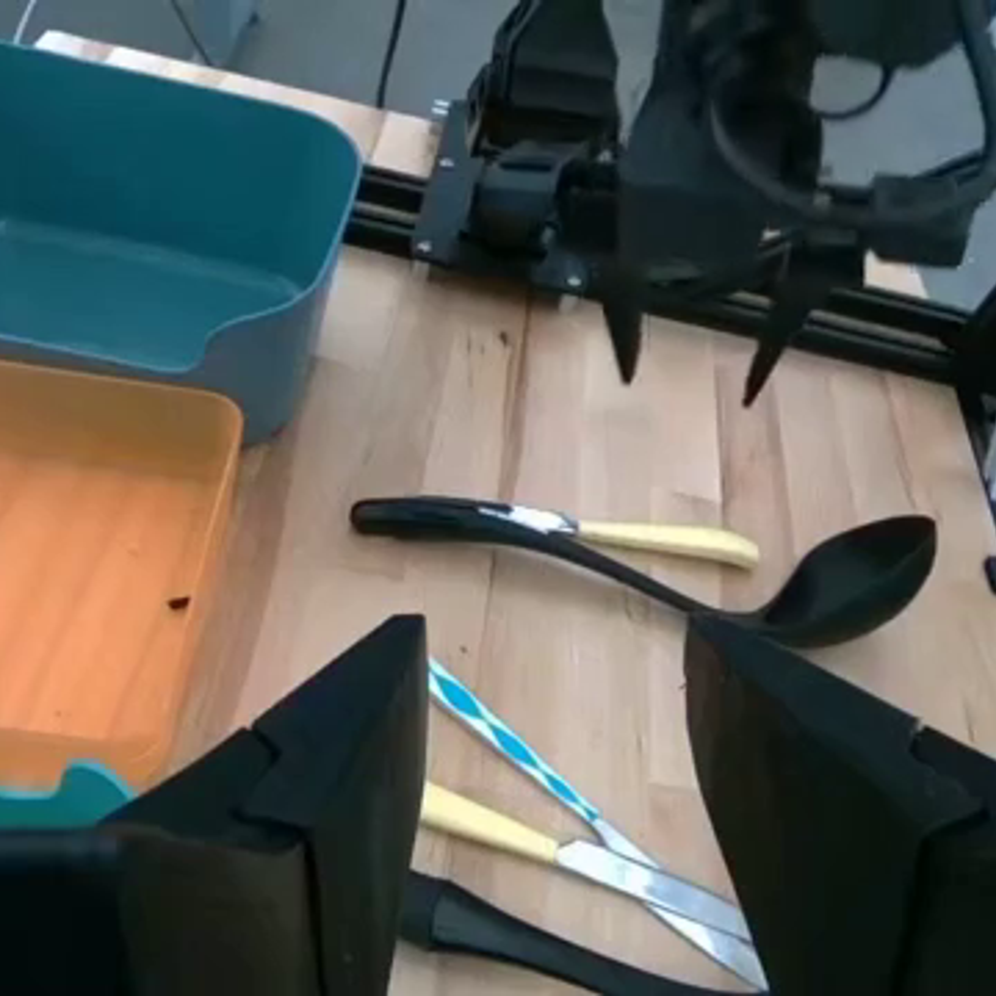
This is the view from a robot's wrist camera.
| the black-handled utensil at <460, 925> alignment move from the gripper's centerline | 18 mm left, then 231 mm down |
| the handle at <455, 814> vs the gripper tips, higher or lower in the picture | lower |
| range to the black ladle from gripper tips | 425 mm |
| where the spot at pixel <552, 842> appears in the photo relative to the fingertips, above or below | below |
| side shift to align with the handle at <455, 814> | 21 mm left |
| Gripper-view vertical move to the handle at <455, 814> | down |
